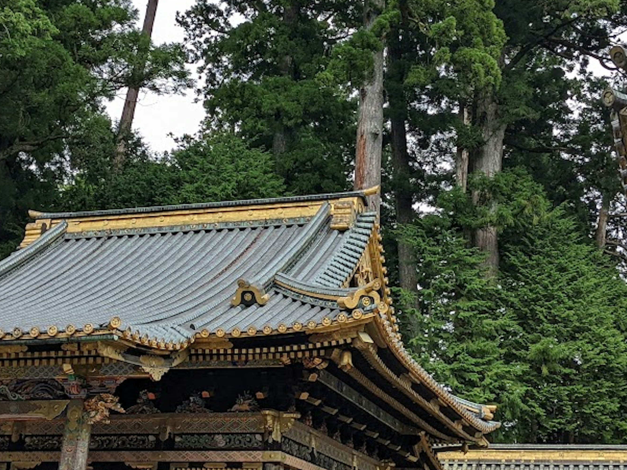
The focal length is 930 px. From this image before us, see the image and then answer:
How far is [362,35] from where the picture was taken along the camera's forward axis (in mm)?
26239

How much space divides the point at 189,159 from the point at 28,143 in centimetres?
477

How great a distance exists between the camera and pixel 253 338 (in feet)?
31.8

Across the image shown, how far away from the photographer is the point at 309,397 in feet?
35.8

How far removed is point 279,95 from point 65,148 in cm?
676

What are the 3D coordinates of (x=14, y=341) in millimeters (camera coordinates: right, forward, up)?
(-2938, 9113, -1041)

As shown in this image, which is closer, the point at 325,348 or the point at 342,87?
the point at 325,348

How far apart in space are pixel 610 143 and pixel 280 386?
2397cm

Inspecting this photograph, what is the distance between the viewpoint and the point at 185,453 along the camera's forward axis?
10.8 metres

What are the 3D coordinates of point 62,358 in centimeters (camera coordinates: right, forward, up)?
(-254, 942, -126)

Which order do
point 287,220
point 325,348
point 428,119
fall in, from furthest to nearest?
1. point 428,119
2. point 287,220
3. point 325,348

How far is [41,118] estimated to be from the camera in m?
25.6

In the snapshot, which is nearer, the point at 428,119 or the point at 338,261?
the point at 338,261

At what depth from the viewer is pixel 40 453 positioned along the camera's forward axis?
37.4 ft

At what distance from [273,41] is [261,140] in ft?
11.1

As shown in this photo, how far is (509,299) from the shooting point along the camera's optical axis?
86.5ft

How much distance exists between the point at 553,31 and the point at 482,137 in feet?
16.1

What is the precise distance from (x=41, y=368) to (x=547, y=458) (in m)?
14.5

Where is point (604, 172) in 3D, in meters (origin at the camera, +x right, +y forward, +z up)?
(9.92, 32.03, 2.13)

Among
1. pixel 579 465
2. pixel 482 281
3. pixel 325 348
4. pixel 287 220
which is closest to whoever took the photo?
pixel 325 348

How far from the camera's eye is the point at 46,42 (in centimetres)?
2404

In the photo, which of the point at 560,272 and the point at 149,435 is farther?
the point at 560,272

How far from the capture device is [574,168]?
32.8 meters
